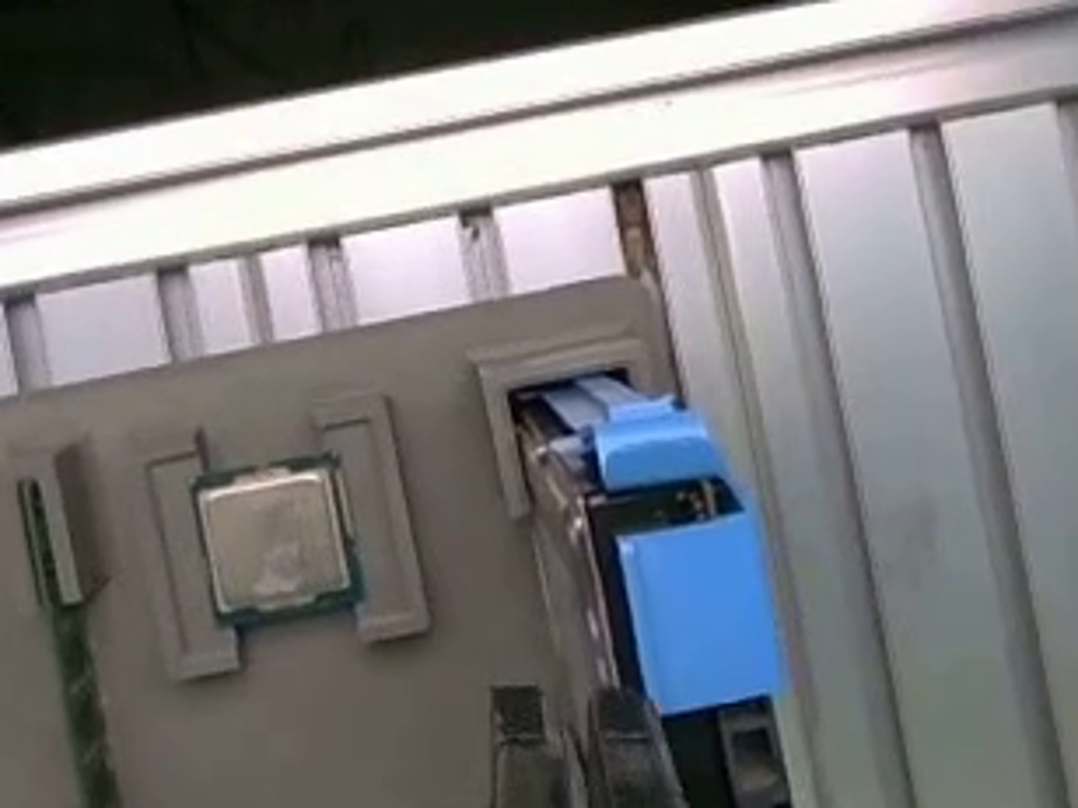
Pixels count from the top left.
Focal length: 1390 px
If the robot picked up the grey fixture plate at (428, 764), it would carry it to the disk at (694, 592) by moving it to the right in the frame.
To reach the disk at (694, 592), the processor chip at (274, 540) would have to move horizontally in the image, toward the right.
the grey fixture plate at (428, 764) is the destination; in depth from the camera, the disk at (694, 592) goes farther
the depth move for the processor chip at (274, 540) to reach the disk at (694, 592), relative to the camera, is closer
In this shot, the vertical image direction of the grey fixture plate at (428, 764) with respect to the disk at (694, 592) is down.
